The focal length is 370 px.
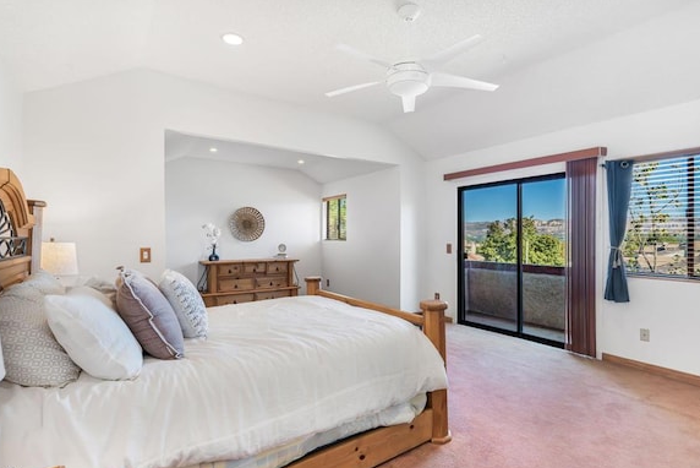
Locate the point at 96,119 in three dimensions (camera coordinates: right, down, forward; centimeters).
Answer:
(-201, -91, 297)

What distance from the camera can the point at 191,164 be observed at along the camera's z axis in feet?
18.5

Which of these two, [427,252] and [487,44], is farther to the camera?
[427,252]

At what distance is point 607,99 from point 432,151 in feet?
6.97

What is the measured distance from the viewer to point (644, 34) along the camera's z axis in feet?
8.77

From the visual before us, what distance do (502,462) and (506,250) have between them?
297 centimetres

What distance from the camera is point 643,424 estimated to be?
236cm

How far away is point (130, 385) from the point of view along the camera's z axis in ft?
4.50

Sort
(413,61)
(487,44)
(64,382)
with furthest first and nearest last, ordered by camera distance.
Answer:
(487,44)
(413,61)
(64,382)

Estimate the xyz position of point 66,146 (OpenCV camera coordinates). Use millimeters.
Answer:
(-2177, -672, 2875)

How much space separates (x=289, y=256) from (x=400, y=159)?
105 inches

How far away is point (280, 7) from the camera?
2312 millimetres

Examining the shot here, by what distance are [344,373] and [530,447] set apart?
1.28 metres

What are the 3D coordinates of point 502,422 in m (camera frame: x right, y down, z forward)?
(1.02, 1.25, 2.42)

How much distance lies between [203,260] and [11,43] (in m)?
3.85

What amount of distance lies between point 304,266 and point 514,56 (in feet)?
15.4

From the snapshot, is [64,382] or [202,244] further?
[202,244]

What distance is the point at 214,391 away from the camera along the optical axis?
1463mm

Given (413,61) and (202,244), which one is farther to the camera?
(202,244)

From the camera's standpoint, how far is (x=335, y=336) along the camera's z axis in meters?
1.96

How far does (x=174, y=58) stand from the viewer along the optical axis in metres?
2.97

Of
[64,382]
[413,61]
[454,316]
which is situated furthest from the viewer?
[454,316]

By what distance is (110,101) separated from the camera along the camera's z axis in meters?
3.02
